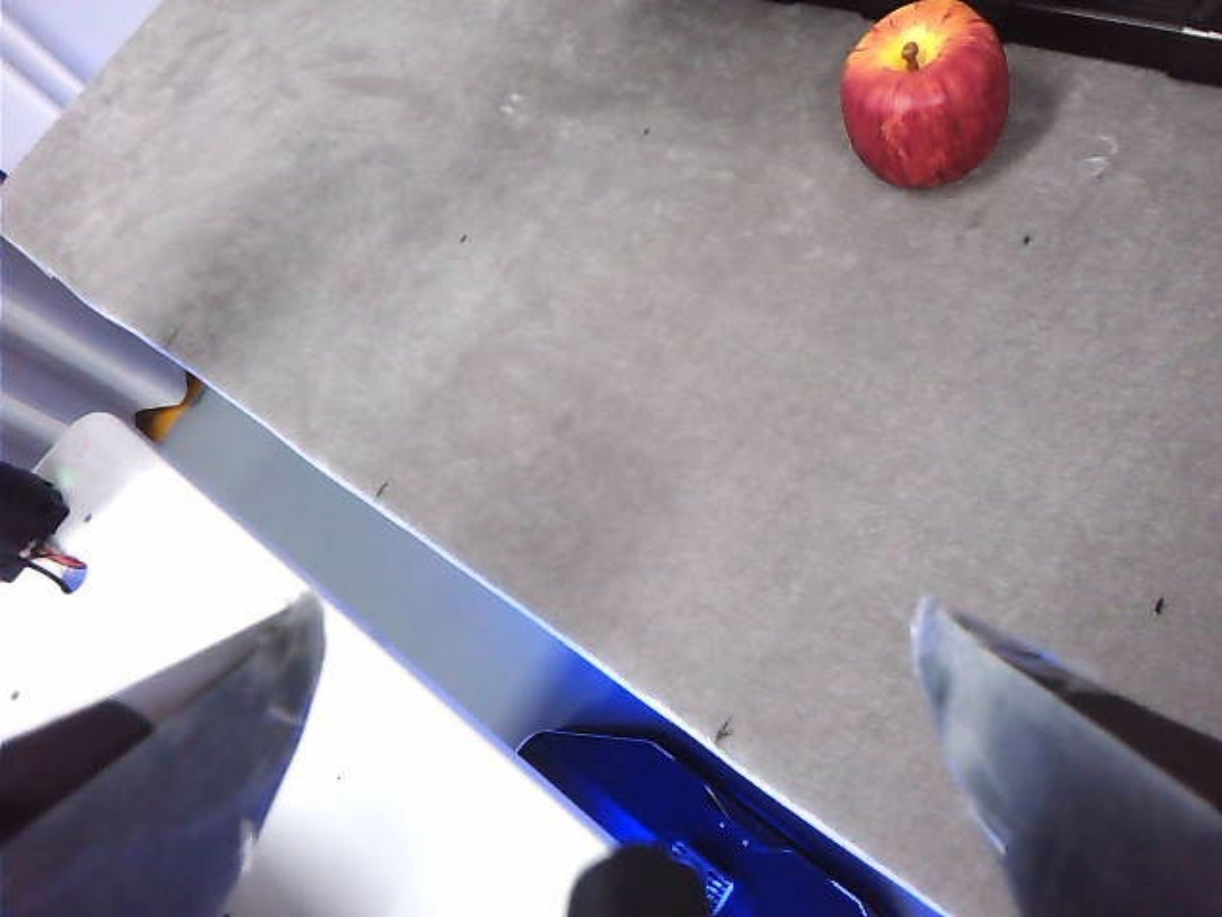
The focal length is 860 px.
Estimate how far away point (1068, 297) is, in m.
0.360
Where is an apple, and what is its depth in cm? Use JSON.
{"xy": [927, 75], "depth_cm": 35.3}
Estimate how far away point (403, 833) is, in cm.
36.2
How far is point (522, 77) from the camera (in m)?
0.546
